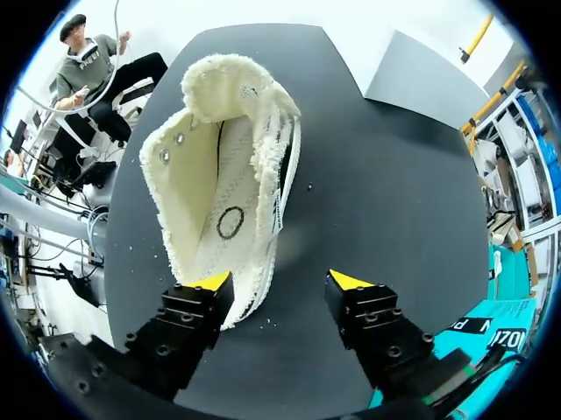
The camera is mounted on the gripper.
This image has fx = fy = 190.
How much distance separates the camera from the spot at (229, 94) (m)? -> 0.103 meters.
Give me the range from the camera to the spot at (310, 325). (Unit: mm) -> 155 millimeters.
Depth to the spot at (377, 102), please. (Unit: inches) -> 9.5 inches.
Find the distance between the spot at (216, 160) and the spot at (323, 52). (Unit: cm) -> 33.4 centimeters.
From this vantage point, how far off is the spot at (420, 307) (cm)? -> 15.9 centimeters.
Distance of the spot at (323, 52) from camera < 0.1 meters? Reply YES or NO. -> NO.
